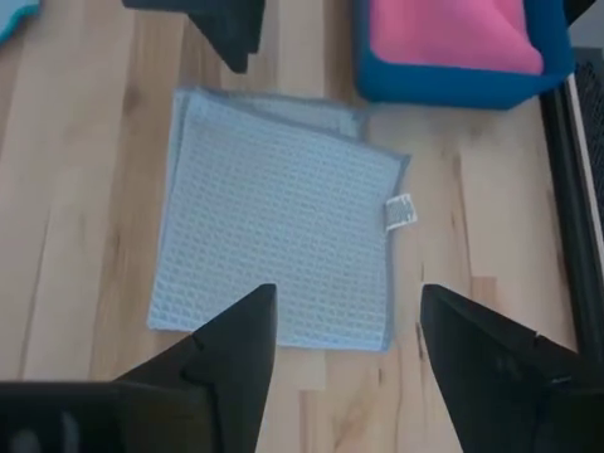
Query: Taking depth into account, what's the distance between the surface at [350, 91] and the surface at [355, 101]? I need it in centimetres. Digits only.
Result: 1.1
Query: Camera-to-surface at [325, 424] range? I need it in centimetres. Digits only.
Result: 30.9
Query: From this vantage point, how far off is the surface at [63, 278]? I need it in centimetres. Digits only.
Result: 31.1
Query: Tell me the distance from the camera to the surface at [283, 215]. I need it in centimetres. Digits only.
Result: 34.5
Query: Give the depth of the surface at [249, 414] relative to the camera. I need it in centimetres. Digits only.
Result: 7.8
Query: Depth-wise, which is further back, the surface at [355, 101] or the surface at [76, 312]?
Result: surface at [355, 101]
Query: What's the depth to the surface at [350, 91]? I need it in centimetres. Digits only.
Result: 38.5
